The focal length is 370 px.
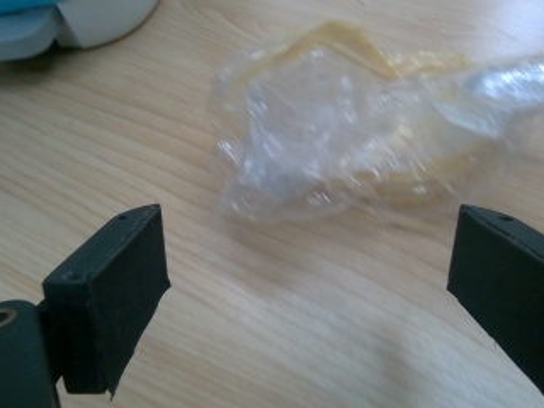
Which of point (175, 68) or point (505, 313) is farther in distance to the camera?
point (175, 68)

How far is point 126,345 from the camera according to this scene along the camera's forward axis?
72 millimetres

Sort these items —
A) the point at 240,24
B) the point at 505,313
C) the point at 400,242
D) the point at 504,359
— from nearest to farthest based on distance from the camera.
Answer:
the point at 505,313 → the point at 504,359 → the point at 400,242 → the point at 240,24

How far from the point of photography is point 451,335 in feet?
0.428

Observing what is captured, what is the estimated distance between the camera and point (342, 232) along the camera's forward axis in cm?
15.6

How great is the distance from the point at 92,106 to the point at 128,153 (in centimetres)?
4.7

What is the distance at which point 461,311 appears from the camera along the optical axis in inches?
5.30

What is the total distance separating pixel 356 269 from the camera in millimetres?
146

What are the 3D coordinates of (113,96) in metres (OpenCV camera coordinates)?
(-0.092, -0.062, 0.213)

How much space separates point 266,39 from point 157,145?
0.343ft

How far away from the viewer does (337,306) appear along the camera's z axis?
13.8 cm

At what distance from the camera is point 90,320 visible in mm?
61

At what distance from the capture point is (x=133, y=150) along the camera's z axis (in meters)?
0.188

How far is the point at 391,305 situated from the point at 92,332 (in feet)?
0.354

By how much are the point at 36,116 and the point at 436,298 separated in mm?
222

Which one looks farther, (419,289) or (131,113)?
(131,113)

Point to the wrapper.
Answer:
(357, 135)

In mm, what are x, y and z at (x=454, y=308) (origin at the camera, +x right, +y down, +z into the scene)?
(68, 39, 136)
